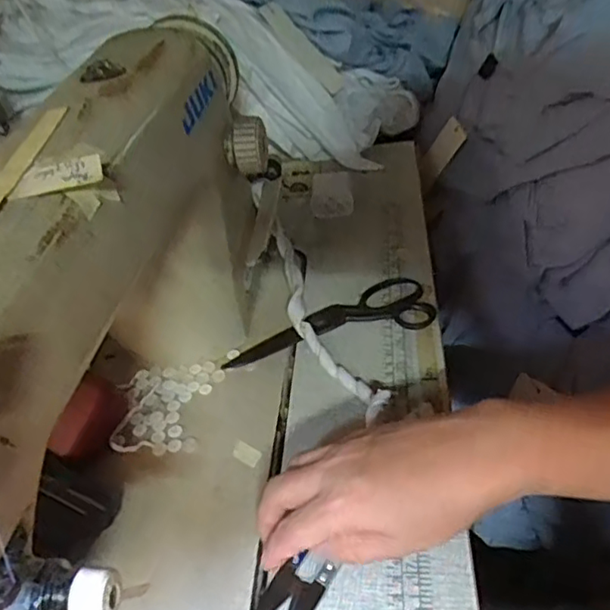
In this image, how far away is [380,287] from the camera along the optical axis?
51.2 cm

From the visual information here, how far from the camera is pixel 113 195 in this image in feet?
0.920

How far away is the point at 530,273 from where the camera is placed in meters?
0.551

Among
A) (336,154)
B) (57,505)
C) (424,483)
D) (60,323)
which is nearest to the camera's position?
(60,323)

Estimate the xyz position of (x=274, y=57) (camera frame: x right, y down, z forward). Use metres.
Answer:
(-0.032, -0.261, 0.628)

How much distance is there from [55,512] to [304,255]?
30.3 centimetres

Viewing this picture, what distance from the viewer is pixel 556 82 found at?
54.8cm

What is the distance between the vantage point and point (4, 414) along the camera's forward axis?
19.9 centimetres

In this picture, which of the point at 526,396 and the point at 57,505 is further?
the point at 526,396

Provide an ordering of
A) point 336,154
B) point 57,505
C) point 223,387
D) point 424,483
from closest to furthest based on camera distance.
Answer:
point 424,483
point 57,505
point 223,387
point 336,154

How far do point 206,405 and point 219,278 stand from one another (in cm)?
9.3

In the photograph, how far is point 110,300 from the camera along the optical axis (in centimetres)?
26.8

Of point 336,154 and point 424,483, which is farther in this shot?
point 336,154

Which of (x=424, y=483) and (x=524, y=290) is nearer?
(x=424, y=483)

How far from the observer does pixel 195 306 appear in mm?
434

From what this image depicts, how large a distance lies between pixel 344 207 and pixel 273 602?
14.95 inches

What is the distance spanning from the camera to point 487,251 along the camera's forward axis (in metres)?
0.597

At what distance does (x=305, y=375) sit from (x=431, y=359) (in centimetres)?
9.3

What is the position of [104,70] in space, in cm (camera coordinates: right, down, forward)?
(-11.9, -13.9, 35.2)

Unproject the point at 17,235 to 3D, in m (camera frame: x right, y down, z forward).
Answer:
(-0.113, -0.027, 0.234)

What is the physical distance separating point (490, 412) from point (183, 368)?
24.8 cm

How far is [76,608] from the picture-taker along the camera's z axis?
0.675 ft

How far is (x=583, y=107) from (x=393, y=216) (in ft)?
0.633
